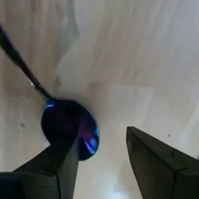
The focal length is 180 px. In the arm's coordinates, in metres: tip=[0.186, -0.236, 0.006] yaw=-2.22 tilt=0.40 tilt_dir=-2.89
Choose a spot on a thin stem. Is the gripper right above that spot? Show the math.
Thin stem: at (19, 60)
Spot straight below the gripper: (101, 132)
Gap right in the image ≈ -0.038 m
Gap up in the image ≈ 0.047 m
Image right, in the arm's axes = (cos(yaw), sin(yaw)) = (cos(-2.22), sin(-2.22)) = (-0.605, -0.797)
Image up, in the arm's axes = (-sin(yaw), cos(yaw)) = (0.797, -0.605)
Move = gap right · image right + gap up · image up = -0.038 · (-0.605, -0.797) + 0.047 · (0.797, -0.605) = (0.060, 0.002) m
New position = tip + move = (0.186, -0.236) + (0.060, 0.002) = (0.246, -0.234) m
Distance to move = √(0.060² + 0.002²) = 0.060 m
Lined up (within 0.02 m)? 0.060 ≥ 0.02, so no
